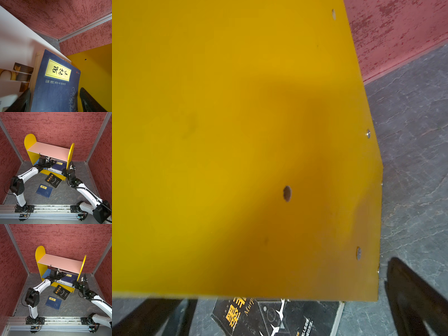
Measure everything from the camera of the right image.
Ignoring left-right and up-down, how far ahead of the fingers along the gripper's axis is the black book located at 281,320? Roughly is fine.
Approx. 0.09 metres.
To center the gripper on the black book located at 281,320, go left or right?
Left for the black book located at 281,320.
